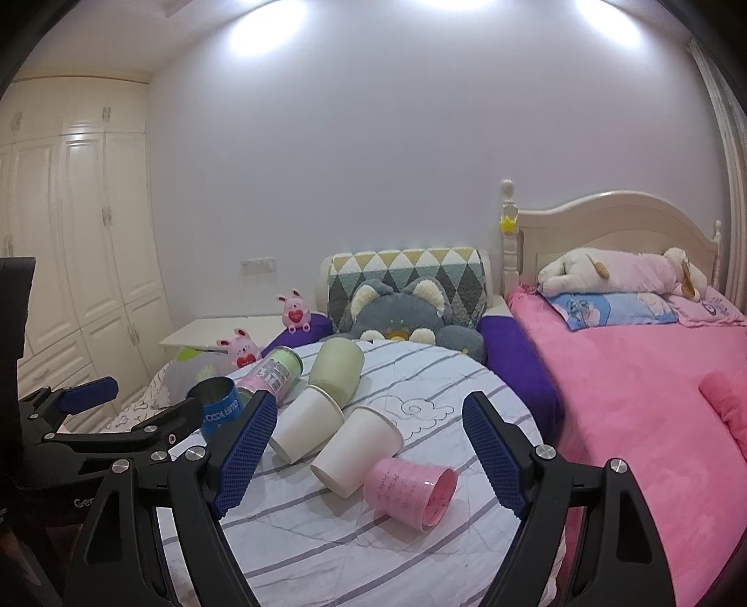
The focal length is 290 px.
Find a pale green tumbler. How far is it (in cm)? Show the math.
Location: (338, 365)
Edges: (315, 360), (359, 380)
Size in the image = sqrt((359 - 315)^2 + (380 - 360)^2) = 48 px
Actual size: about 7.3 cm
Distance = focal length * actual size / size in the image = 290 * 7.3 / 48 = 44.1 cm
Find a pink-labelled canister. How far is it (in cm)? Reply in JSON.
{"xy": [281, 367], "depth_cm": 43.2}
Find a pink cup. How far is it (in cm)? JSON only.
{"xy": [416, 494], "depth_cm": 20.2}
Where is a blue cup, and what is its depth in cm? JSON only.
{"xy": [221, 403], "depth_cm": 26.5}
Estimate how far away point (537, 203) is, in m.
1.053
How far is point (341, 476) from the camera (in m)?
0.242
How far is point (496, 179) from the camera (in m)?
1.061
